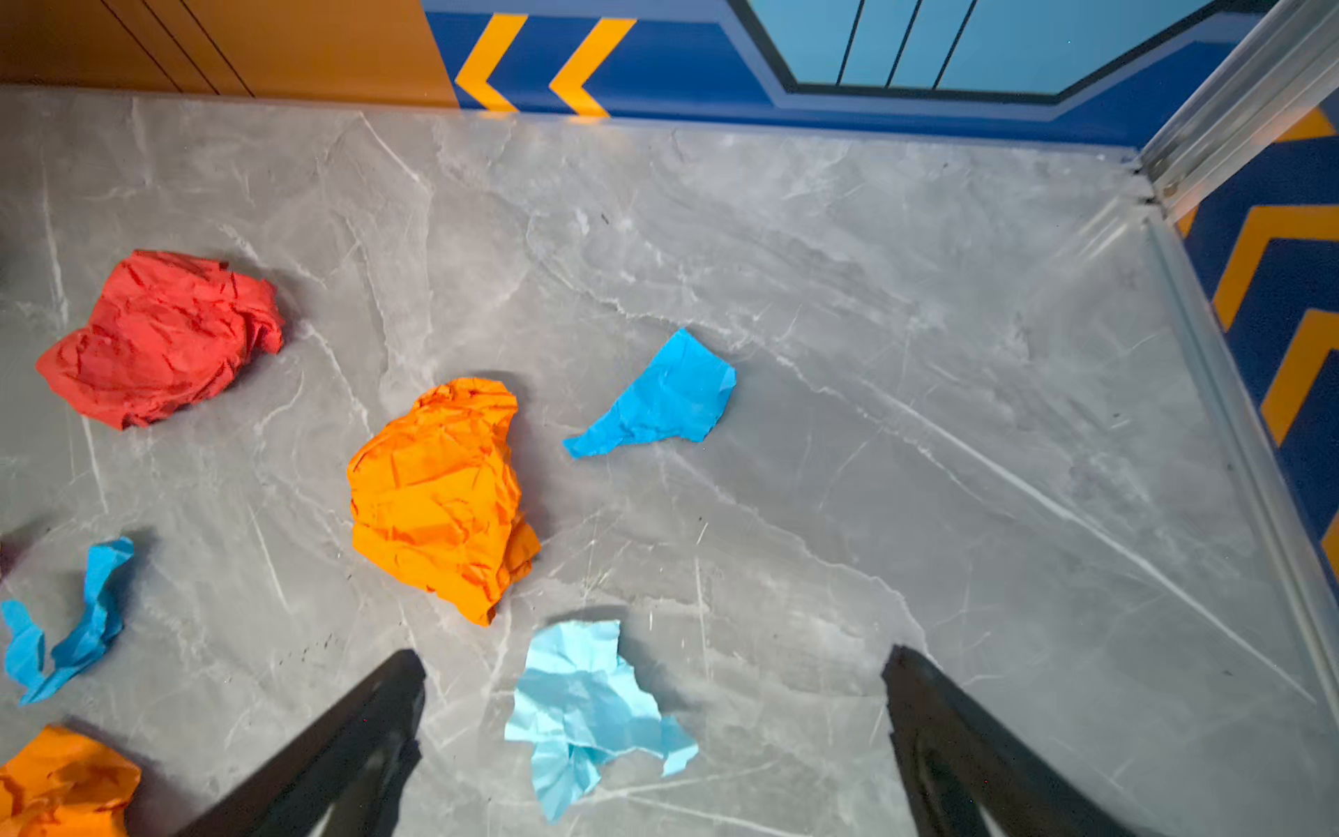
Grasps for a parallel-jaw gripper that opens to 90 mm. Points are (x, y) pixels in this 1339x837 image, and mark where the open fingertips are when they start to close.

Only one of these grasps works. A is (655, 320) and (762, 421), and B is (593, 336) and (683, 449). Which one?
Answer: A

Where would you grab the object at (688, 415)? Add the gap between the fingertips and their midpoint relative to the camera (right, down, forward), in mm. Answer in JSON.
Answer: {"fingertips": [[625, 373], [729, 439]], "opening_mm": 72, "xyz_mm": [12, 0, 269]}

